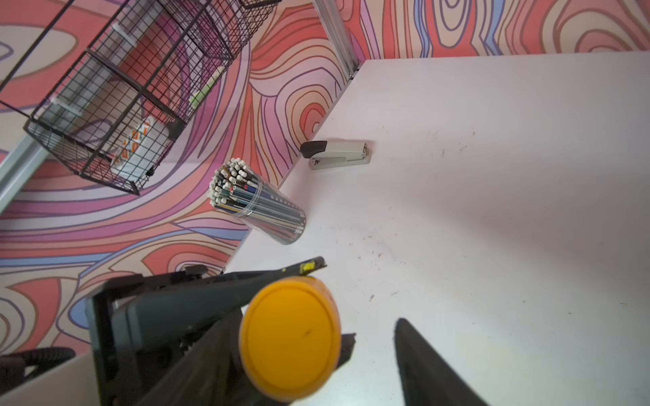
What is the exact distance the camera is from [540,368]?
0.774 feet

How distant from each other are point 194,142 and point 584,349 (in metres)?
0.644

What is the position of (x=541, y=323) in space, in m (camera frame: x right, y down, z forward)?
(0.250, 0.124, 0.249)

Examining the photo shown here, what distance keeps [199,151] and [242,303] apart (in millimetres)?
489

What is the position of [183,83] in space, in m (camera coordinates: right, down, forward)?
(-0.243, -0.209, 0.425)

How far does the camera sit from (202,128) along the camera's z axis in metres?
0.494

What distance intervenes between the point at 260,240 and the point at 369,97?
1.345ft

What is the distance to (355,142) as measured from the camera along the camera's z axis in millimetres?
461

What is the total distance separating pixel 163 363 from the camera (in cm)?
10.1

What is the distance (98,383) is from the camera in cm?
9.8

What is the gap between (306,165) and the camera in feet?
1.844

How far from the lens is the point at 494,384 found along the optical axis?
24.8cm

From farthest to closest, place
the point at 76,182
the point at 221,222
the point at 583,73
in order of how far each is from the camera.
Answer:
the point at 221,222, the point at 76,182, the point at 583,73

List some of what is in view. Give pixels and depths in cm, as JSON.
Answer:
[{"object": "pencil cup", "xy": [257, 207], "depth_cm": 38.9}, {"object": "grey stapler", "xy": [335, 153], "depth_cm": 47.2}]

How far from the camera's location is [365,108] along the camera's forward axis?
53.7 centimetres

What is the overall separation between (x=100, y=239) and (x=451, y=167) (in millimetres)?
657

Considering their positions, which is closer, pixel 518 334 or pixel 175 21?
pixel 518 334

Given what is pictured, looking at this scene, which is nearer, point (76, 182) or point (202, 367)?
point (202, 367)
